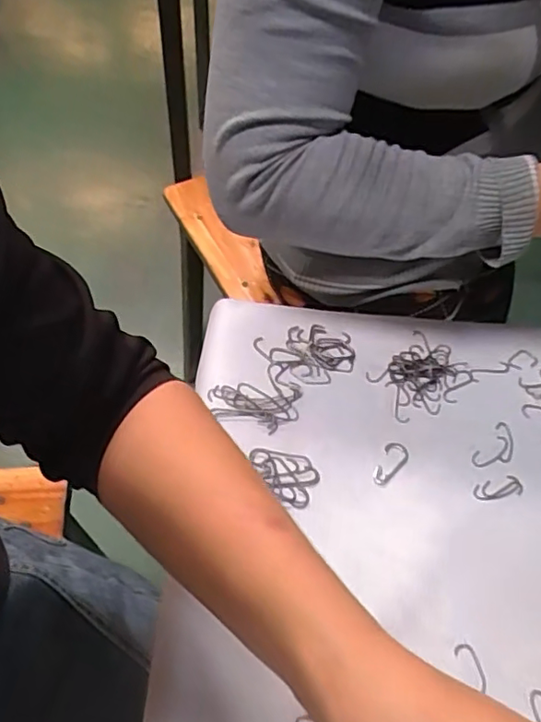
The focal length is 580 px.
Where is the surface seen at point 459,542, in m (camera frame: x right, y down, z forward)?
(0.129, 0.124, 0.394)

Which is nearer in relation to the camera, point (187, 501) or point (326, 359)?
point (187, 501)

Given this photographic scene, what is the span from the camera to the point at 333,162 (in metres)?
0.365

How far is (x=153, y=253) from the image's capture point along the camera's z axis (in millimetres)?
1788

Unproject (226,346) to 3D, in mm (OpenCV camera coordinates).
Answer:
(-38, -13, 489)

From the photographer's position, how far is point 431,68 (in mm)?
439

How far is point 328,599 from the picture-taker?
0.203m

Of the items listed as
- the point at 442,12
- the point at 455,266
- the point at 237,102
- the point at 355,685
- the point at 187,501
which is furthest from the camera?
the point at 455,266

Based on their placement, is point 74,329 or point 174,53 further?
point 174,53

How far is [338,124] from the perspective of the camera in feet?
1.252

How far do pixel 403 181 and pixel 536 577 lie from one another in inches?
10.98

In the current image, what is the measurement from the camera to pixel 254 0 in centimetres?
34.3

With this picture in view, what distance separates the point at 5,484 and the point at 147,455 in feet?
1.198

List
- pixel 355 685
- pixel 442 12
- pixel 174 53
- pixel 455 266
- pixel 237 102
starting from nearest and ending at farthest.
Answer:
pixel 355 685, pixel 237 102, pixel 442 12, pixel 455 266, pixel 174 53

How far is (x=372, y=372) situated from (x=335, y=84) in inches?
8.59

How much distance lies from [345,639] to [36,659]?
0.266 metres

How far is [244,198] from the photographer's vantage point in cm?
39.0

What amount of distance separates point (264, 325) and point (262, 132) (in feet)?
0.550

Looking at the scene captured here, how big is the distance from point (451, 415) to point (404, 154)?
0.665ft

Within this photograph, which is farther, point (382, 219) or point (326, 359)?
point (326, 359)

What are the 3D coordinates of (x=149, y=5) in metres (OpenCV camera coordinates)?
(-0.487, -1.431, 2.330)

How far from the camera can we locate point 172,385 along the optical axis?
30.2 cm

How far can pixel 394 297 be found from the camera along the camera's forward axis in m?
0.630
